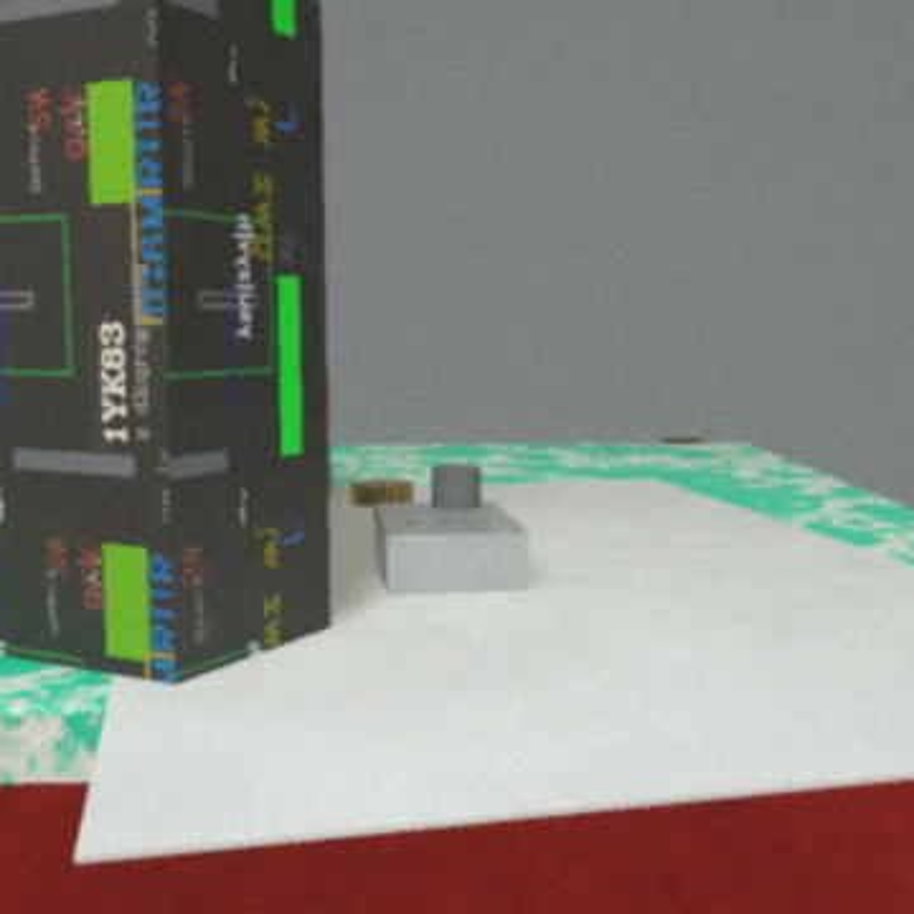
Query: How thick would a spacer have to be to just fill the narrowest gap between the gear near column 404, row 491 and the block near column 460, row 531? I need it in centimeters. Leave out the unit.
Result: 17.6
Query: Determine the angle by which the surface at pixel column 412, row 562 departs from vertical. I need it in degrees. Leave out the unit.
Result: 0
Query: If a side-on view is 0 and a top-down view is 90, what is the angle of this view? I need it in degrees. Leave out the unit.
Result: 6
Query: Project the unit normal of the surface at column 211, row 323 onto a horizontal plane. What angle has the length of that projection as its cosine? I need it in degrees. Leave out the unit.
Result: 0
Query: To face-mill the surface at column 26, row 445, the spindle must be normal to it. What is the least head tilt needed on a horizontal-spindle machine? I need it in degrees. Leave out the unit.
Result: 0
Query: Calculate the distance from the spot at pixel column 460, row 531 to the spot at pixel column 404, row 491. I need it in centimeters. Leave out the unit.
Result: 28.8
